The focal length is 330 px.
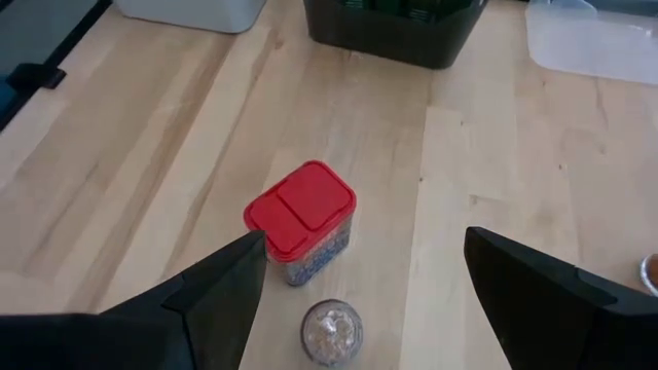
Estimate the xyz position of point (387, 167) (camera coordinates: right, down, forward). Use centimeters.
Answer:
(5.4, -1.9, 31.8)

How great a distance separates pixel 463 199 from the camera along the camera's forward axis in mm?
302

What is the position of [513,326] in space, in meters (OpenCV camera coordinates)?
(0.043, 0.033, 0.078)

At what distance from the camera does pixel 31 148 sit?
0.324 meters

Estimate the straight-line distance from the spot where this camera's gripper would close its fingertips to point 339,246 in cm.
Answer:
16.3

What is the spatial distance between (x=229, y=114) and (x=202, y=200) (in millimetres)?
100

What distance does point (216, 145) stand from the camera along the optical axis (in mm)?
327

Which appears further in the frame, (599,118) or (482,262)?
(599,118)

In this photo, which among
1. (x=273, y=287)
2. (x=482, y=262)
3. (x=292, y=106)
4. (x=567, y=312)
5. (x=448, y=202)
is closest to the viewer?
(x=567, y=312)

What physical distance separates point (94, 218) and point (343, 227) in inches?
8.85

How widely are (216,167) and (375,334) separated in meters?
0.204

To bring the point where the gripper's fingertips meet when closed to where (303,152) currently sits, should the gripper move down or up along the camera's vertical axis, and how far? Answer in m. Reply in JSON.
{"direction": "up", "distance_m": 0.052}

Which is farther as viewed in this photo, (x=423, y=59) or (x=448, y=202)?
(x=423, y=59)

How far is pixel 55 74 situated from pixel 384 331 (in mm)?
428

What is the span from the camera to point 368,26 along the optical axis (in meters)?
0.353

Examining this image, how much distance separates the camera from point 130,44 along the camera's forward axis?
1.291ft

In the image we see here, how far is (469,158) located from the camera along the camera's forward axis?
323 mm

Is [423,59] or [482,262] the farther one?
[423,59]

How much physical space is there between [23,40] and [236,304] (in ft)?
1.645

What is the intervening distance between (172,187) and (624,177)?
0.427m

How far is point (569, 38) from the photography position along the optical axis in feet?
1.330

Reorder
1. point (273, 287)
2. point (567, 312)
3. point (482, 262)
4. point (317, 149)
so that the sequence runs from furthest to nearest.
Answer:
point (317, 149)
point (273, 287)
point (482, 262)
point (567, 312)

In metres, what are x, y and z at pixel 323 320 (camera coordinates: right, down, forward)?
(-0.004, 0.080, 0.200)

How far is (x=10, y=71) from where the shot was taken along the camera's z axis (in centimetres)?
36.7

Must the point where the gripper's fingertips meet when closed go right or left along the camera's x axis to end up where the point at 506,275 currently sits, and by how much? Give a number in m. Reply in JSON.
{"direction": "right", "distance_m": 0.033}

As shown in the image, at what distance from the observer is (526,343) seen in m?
0.074

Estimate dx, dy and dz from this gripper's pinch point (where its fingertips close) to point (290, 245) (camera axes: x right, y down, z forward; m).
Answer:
(-0.034, 0.016, 0.088)
